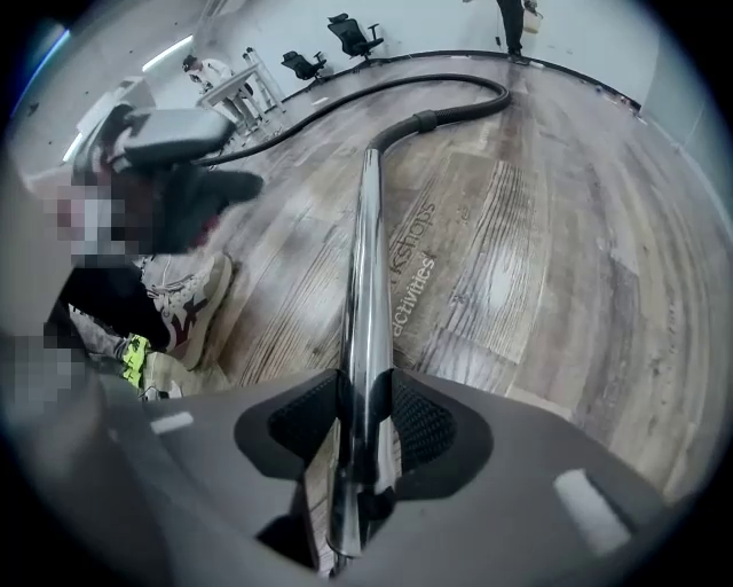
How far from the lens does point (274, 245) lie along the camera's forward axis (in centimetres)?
31.7

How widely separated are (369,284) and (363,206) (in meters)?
0.085

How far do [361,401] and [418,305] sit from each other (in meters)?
0.120

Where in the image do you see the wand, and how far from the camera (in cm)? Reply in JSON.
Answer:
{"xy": [364, 275], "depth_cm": 13.2}

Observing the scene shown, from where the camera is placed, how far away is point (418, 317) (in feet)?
0.605

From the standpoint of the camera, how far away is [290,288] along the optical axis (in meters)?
0.261

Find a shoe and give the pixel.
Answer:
(189, 304)

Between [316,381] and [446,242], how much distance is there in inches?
8.08

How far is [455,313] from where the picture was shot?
6.82 inches

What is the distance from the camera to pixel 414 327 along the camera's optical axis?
0.182m

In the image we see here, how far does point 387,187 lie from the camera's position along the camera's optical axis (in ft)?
0.902

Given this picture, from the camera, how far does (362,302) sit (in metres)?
0.125

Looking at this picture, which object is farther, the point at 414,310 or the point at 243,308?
the point at 243,308

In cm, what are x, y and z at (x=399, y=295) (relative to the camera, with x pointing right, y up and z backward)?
(3.8, -0.9, -20.1)

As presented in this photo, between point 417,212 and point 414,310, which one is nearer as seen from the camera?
point 414,310

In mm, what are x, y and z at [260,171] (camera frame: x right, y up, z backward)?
(-424, 464, -558)

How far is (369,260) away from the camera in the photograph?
0.449 ft

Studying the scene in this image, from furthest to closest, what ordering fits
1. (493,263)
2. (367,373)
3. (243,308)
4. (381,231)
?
(243,308) > (493,263) > (381,231) > (367,373)

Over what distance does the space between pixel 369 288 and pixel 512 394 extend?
175mm
